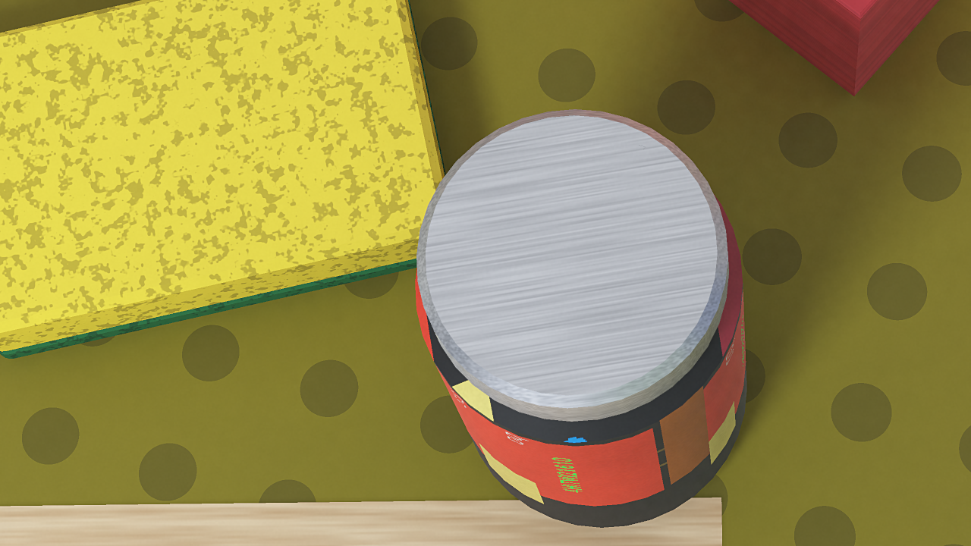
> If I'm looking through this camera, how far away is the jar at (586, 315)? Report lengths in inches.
19.7
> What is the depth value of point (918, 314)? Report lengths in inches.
24.0
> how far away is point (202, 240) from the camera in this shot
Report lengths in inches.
23.9
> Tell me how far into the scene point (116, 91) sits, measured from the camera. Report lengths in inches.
24.5
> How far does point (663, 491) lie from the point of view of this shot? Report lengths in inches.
22.6
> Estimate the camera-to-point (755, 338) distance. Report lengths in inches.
24.1
